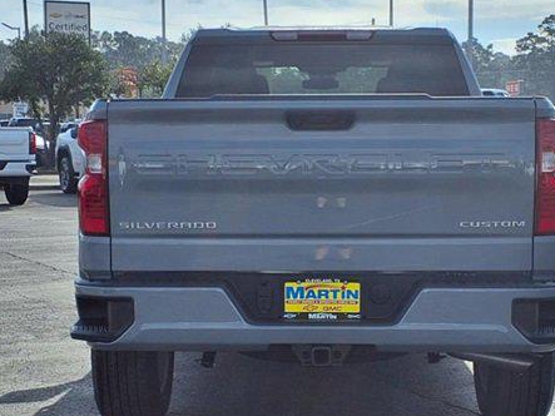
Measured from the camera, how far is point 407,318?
15.0 feet

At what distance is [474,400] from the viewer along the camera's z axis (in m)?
5.99

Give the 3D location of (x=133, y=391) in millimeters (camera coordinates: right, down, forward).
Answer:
(-718, 915, 5252)

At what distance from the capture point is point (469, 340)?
15.0 feet

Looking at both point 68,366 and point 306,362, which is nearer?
point 306,362

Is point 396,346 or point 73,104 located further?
point 73,104

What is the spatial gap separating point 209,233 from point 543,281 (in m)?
1.48

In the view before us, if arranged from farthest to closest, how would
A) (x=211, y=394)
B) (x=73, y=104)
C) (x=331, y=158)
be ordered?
(x=73, y=104)
(x=211, y=394)
(x=331, y=158)

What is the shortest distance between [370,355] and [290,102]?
4.16 ft

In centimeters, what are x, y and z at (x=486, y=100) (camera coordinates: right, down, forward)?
(90, -46, 451)

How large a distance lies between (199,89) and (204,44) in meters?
0.29

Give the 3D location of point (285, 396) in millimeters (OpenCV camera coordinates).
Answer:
(44, 1102, 6129)

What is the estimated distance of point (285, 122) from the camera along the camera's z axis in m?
4.55

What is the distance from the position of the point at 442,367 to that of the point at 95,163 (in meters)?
3.21

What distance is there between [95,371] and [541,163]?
7.84ft

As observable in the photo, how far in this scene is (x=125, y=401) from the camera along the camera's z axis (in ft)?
17.3

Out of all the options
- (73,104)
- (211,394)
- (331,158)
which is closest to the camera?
(331,158)

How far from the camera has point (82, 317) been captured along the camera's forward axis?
4.73 meters

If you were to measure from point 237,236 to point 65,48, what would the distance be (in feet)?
108

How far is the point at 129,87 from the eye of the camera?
176ft

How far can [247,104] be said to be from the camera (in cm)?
455

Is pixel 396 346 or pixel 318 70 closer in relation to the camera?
pixel 396 346

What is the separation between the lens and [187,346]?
4.66 m
